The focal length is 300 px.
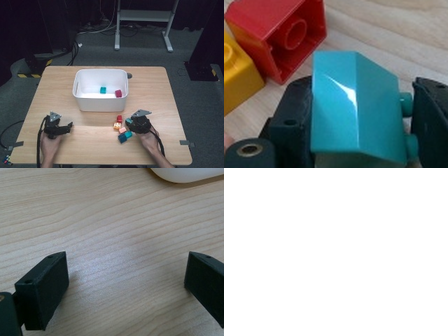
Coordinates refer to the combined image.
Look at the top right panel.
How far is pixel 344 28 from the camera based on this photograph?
137mm

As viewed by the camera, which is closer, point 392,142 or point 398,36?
point 392,142

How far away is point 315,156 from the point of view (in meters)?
0.078

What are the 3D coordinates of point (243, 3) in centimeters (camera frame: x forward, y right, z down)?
(10.5, -3.2, -2.8)

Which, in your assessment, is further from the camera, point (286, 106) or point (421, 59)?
point (421, 59)

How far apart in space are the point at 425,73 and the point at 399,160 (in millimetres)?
53

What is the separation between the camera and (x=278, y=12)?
10.3 centimetres

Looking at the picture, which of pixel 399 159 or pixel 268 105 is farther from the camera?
pixel 268 105

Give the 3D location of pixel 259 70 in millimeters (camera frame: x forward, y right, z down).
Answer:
(126, -32, -5)

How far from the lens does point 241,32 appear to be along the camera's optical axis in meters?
0.104

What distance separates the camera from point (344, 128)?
7.7 centimetres

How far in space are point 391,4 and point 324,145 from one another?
9.1cm

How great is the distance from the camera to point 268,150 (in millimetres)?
66

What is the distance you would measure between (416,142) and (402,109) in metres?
0.012

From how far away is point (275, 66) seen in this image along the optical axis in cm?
11.3

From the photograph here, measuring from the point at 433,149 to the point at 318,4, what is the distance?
68 mm

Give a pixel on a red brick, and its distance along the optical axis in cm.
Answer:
(278, 19), 10.1 cm

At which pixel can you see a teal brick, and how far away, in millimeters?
[358,117], 78 millimeters

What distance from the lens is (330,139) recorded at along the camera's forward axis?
2.98 inches
